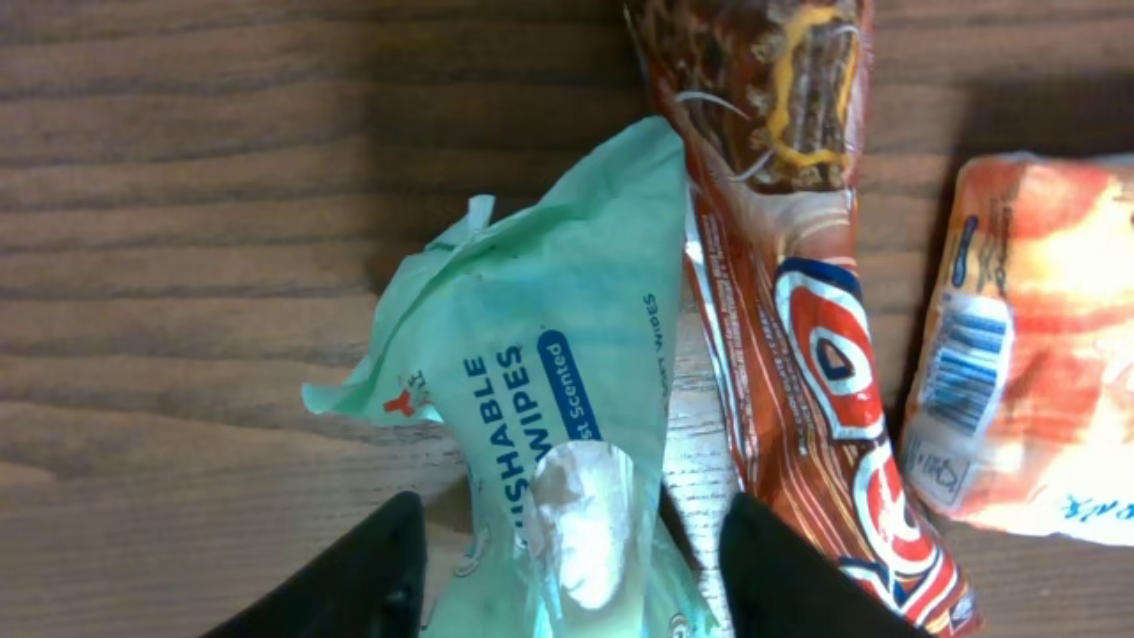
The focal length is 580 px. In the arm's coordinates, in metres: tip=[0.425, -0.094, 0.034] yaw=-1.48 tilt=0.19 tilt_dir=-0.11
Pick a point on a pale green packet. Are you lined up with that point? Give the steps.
Pale green packet: pixel (521, 355)
Going straight down, the gripper lands at: (565, 523)
Gap right in the image ≈ -0.008 m
Gap up in the image ≈ 0.028 m
Image right, in the arm's axes = (cos(yaw), sin(yaw)) = (cos(-1.48), sin(-1.48)) = (0.091, -0.996)
Image up, in the arm's axes = (-sin(yaw), cos(yaw)) = (0.996, 0.091)
Move = gap right × image right + gap up × image up = -0.008 × (0.091, -0.996) + 0.028 × (0.996, 0.091) = (0.027, 0.011) m
Target = tip + move = (0.425, -0.094) + (0.027, 0.011) = (0.452, -0.083) m
Distance to move = √(0.027² + 0.011²) = 0.029 m
Lined up (within 0.02 m)? 0.029 ≥ 0.02, so no
